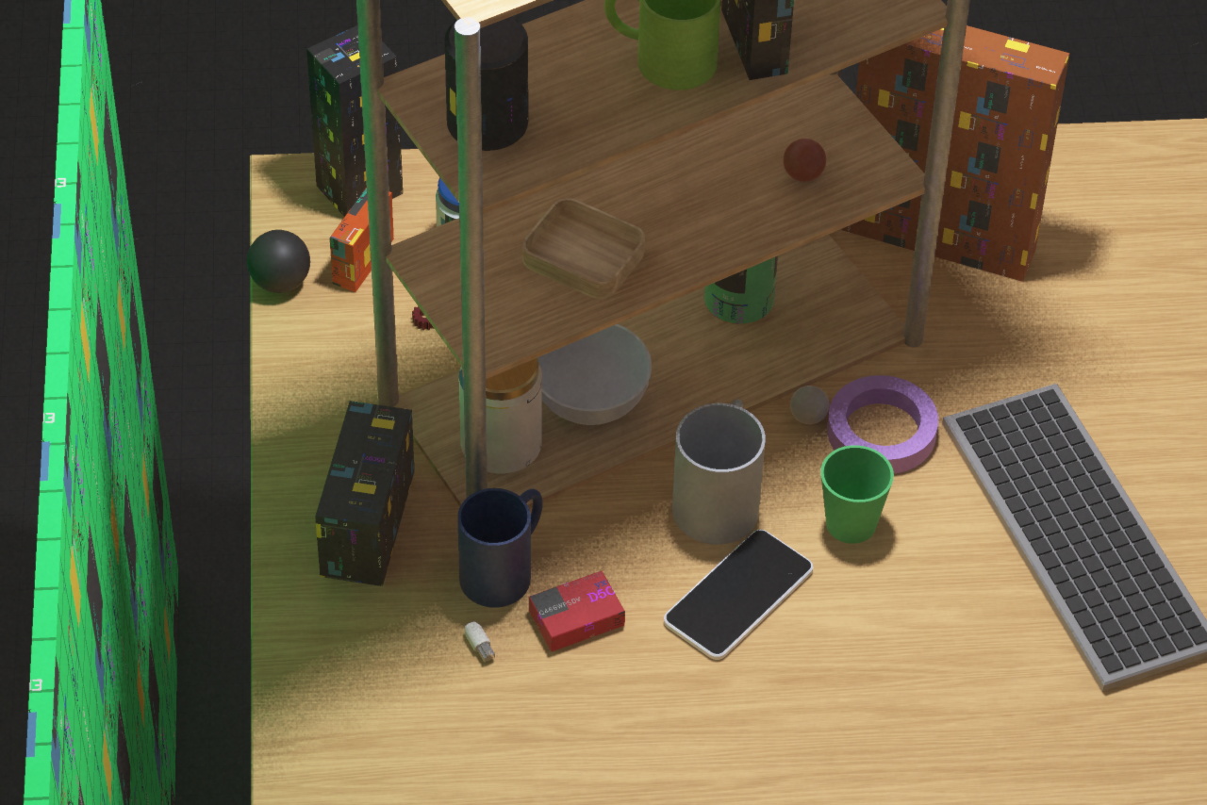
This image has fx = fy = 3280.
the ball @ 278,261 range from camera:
3.42 meters
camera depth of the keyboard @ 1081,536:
3.25 meters
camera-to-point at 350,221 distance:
3.43 meters
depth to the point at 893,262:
3.51 meters
